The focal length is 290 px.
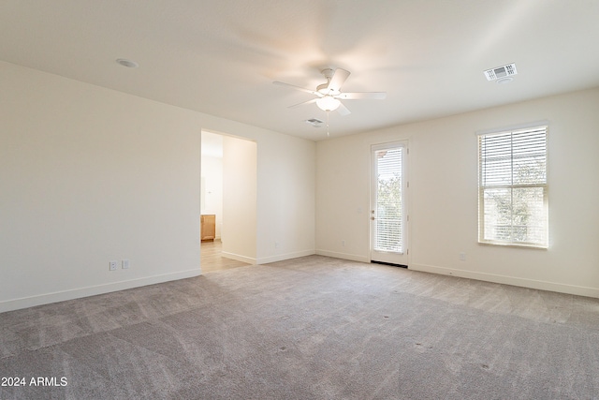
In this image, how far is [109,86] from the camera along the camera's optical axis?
4000mm

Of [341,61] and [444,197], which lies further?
[444,197]

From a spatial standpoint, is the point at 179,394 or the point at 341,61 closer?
the point at 179,394

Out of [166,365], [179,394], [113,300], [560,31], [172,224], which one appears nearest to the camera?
[179,394]

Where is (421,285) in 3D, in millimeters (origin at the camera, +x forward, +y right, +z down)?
(4523, 1912, 1334)

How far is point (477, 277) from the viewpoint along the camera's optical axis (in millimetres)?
4852

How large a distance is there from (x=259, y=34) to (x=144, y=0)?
959 millimetres

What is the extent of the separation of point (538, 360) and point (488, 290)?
2.07m

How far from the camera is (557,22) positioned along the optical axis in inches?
99.2

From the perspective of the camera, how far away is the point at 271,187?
6.31 meters

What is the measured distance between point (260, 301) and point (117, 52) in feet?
10.8

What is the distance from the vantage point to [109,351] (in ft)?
7.96

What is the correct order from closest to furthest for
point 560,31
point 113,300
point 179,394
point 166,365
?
point 179,394
point 166,365
point 560,31
point 113,300

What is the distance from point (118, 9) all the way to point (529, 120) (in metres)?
5.42

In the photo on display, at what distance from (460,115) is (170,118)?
16.2ft

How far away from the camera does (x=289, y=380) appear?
80.4 inches

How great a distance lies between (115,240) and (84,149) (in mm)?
1304

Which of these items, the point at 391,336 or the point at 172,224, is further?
the point at 172,224

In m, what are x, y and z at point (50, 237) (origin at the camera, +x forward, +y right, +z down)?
(3.60, -3.11, 0.47)

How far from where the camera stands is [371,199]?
625 centimetres

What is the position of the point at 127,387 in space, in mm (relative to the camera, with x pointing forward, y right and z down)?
(1953, -1161, 1265)

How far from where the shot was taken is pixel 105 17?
8.25ft

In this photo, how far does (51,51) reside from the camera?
3.07 metres
